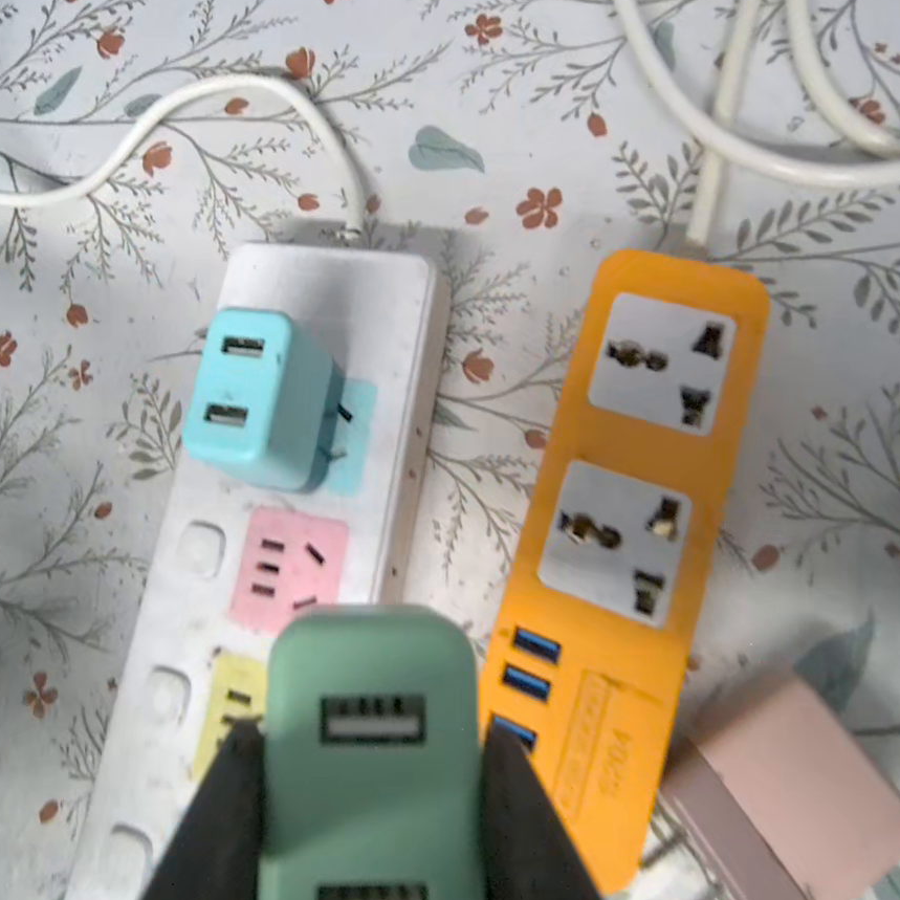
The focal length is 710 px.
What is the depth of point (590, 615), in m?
0.19
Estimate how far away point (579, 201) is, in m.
0.26
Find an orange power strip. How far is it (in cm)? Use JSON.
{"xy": [590, 646], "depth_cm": 18.8}
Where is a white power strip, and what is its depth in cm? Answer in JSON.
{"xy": [366, 302], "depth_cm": 23.5}
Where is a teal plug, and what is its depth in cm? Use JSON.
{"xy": [268, 380], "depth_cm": 18.5}
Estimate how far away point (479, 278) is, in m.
0.26
